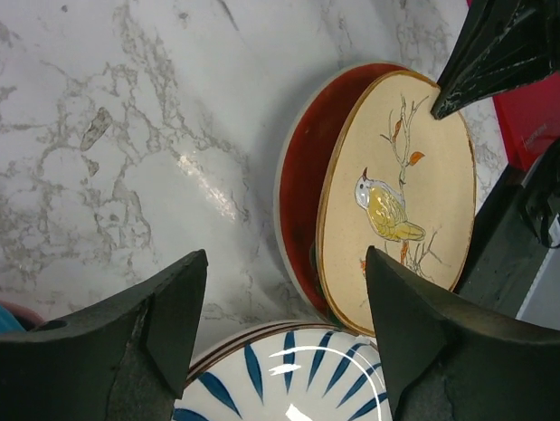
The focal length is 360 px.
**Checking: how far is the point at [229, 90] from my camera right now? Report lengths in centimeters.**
23.9 centimeters.

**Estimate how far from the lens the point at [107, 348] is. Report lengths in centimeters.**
7.0 centimeters.

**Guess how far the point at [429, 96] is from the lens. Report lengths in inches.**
10.7 inches.

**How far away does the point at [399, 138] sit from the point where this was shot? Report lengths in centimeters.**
27.2 centimeters.

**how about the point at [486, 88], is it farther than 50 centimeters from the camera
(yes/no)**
No.

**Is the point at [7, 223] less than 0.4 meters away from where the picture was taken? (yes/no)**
Yes.

